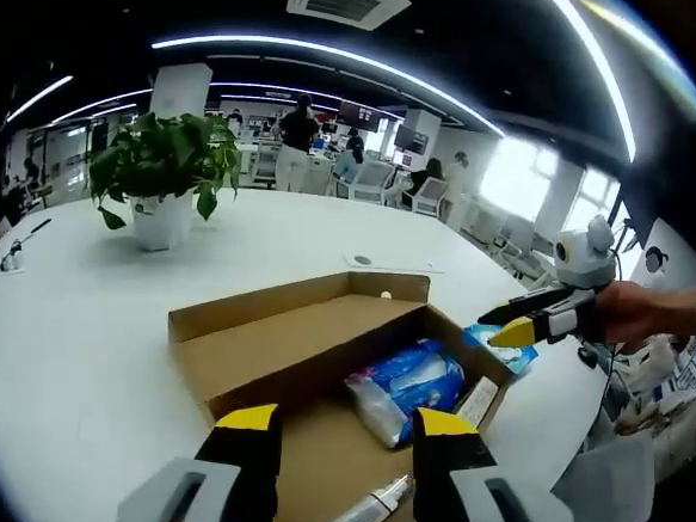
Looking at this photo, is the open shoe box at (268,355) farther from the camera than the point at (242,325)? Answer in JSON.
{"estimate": false}

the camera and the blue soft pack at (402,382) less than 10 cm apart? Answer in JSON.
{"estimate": false}

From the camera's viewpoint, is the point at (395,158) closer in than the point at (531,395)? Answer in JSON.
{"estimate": false}

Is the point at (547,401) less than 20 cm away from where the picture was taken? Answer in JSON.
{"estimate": false}

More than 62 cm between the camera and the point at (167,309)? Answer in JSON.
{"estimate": false}

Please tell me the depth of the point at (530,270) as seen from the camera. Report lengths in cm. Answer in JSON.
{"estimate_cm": 231.4}

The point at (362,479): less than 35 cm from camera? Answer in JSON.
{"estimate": true}

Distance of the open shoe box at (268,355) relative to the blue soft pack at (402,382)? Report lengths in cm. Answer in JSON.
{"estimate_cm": 14.0}

